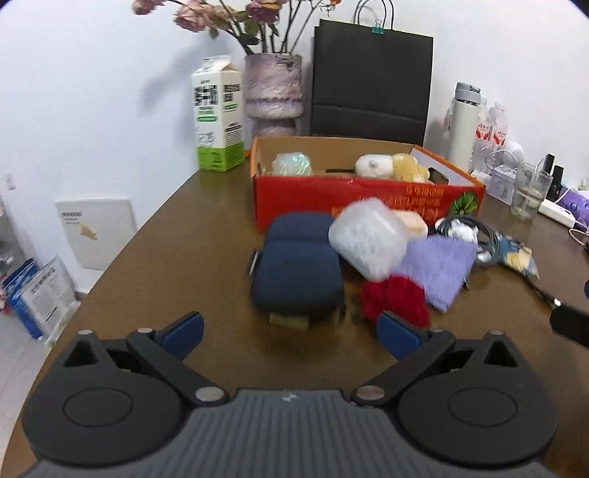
* **depth to the peach-coloured block at (414,223) (cm):** 29.3
* **range to the lilac knitted cloth at (440,267) (cm):** 23.9
* **the spot at (382,164) distance from lens (cm):** 44.7
* **d(the crumpled white wad at (458,228), the white thermos at (464,127)) (cm):** 34.4
* **the spot at (118,202) depth estimate (cm):** 77.6
* **depth to the crumpled white wad at (458,228) (cm):** 28.4
* **nearer item, the white-and-tan plush toy at (390,166) vs the translucent plastic container at (368,237):** translucent plastic container
* **the red cardboard box at (349,189) depth (from camera) (cm):** 30.7
